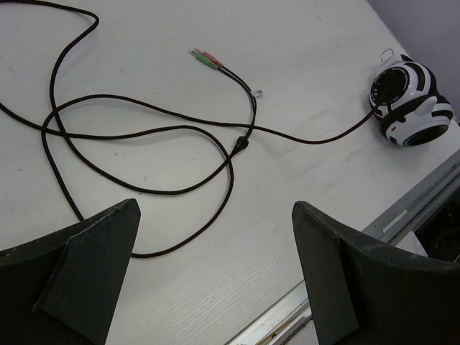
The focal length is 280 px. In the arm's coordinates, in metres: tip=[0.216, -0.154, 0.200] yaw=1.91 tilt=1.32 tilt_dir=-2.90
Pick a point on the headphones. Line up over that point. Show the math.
Headphones: pixel (414, 114)
Going straight down, the gripper lands at: (160, 254)
Gap right in the image ≈ 0.358 m
Gap up in the image ≈ 0.219 m
Image right, in the arm's axes = (cos(yaw), sin(yaw)) = (cos(1.91), sin(1.91)) = (-0.333, 0.943)
Image up, in the arm's axes = (-sin(yaw), cos(yaw)) = (-0.943, -0.333)
Move = gap right × image right + gap up × image up = 0.358 × (-0.333, 0.943) + 0.219 × (-0.943, -0.333) = (-0.326, 0.265) m
New position = tip + move = (0.216, -0.154) + (-0.326, 0.265) = (-0.110, 0.111) m
Distance to move = √((-0.326)² + 0.265²) = 0.420 m
Lined up before the move (within 0.02 m)? 0.420 ≥ 0.02, so no
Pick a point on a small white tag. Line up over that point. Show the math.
Small white tag: pixel (257, 93)
Going straight down, the gripper lands at: (160, 254)
Gap right in the image ≈ 0.121 m
Gap up in the image ≈ 0.245 m
Image right, in the arm's axes = (cos(yaw), sin(yaw)) = (cos(1.91), sin(1.91)) = (-0.333, 0.943)
Image up, in the arm's axes = (-sin(yaw), cos(yaw)) = (-0.943, -0.333)
Move = gap right × image right + gap up × image up = 0.121 × (-0.333, 0.943) + 0.245 × (-0.943, -0.333) = (-0.271, 0.033) m
New position = tip + move = (0.216, -0.154) + (-0.271, 0.033) = (-0.055, -0.121) m
Distance to move = √((-0.271)² + 0.033²) = 0.273 m
Lined up before the move (within 0.02 m)? 0.273 ≥ 0.02, so no
